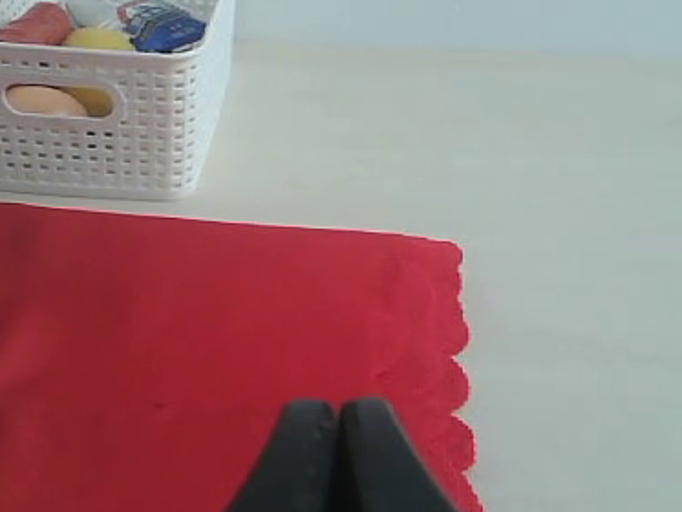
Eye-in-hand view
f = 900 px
how far away is the white perforated basket at column 88, row 86 from the camera in this shot
In inches, please.
Answer: around 17.2 inches
Calculate the distance from the white perforated basket at column 88, row 86 to point column 308, row 416. In inches, please.
Answer: around 14.3 inches
Distance of point column 660, row 399 from the lens, in inches?
Answer: around 15.3 inches
So how much further back is point column 231, row 266 than point column 308, row 416, then, in inches?
Answer: around 12.5 inches
Find the distance between point column 114, row 242 and the camera. In inches, please.
Answer: around 17.1 inches
Range to point column 586, row 419, in inches?
Answer: around 14.7 inches
depth check: point column 370, row 339 beyond point column 127, row 496?
Answer: yes
So how far is point column 586, row 419 from point column 127, row 496, in inches?
Answer: around 7.2 inches
